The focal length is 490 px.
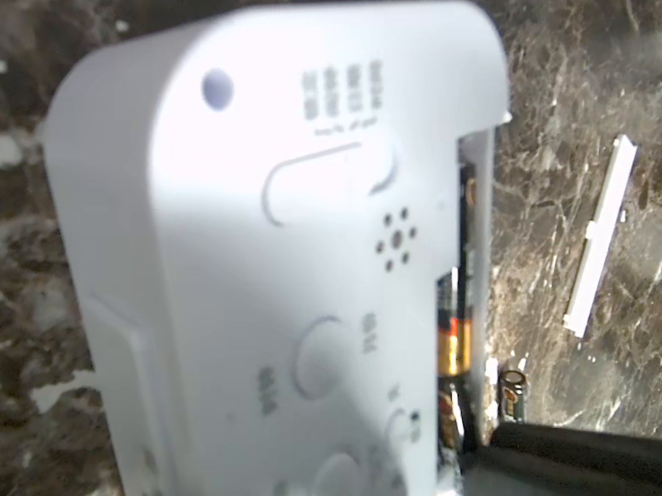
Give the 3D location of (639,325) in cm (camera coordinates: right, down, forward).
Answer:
(20.3, 5.0, 36.5)

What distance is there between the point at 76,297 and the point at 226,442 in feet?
0.155

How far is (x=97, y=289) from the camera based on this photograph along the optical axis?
7.2 centimetres

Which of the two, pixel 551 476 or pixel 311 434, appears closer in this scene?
pixel 311 434

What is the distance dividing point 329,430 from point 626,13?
25.7 cm

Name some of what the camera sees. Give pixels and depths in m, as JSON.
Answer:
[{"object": "white alarm", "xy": [250, 261], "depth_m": 0.060}]

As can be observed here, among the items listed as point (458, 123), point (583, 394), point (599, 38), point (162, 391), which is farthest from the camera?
point (583, 394)

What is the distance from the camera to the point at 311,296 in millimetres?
69

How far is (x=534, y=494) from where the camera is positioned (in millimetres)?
100

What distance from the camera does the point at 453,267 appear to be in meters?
0.098

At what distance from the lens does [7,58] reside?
0.075 m

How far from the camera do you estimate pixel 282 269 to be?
64 mm

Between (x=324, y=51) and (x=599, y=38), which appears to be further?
(x=599, y=38)

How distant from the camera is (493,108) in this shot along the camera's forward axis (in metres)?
0.095

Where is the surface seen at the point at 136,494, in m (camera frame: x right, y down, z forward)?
(-0.036, 0.042, 0.083)

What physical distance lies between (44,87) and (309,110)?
0.051 meters

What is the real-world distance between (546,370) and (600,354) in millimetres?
77

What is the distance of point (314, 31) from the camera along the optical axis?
0.204 ft
